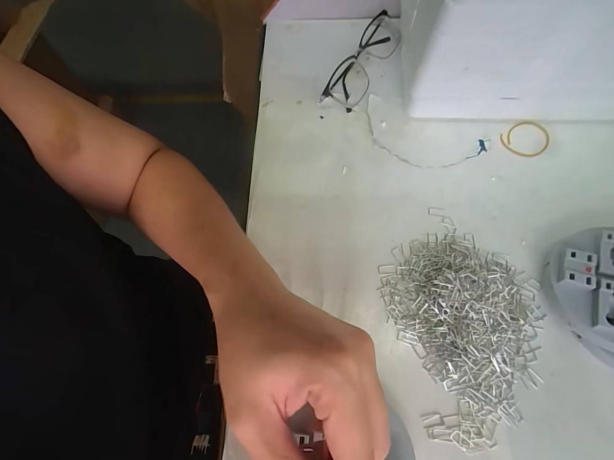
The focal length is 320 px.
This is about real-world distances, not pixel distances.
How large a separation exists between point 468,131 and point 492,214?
0.097m

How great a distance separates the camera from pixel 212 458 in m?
0.365

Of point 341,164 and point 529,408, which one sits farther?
point 341,164

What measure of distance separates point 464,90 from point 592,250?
0.583 ft

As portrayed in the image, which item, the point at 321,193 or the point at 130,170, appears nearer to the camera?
the point at 130,170

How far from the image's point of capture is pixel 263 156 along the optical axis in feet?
1.129

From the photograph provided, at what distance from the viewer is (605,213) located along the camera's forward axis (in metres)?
0.315

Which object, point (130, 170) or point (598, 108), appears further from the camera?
point (598, 108)

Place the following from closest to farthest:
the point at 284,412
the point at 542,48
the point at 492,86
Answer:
the point at 284,412 < the point at 542,48 < the point at 492,86

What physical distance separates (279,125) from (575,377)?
0.354m

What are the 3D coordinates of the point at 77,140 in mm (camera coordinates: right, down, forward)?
(-171, -66, 237)

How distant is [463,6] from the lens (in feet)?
0.750

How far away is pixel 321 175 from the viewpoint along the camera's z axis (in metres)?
0.338

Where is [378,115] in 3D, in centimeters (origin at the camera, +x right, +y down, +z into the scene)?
(7.9, -12.6, 35.9)

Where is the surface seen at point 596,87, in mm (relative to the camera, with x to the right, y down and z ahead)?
(269, -133, 308)

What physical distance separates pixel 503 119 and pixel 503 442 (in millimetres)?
307

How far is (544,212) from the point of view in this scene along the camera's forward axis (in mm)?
316

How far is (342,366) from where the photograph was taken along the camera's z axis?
14.7 cm

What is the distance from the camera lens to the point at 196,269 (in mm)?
219

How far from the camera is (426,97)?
328 mm

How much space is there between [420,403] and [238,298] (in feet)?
0.581

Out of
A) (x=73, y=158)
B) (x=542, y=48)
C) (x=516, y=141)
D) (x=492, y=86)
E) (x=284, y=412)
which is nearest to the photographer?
(x=284, y=412)

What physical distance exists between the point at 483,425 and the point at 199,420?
0.956 feet
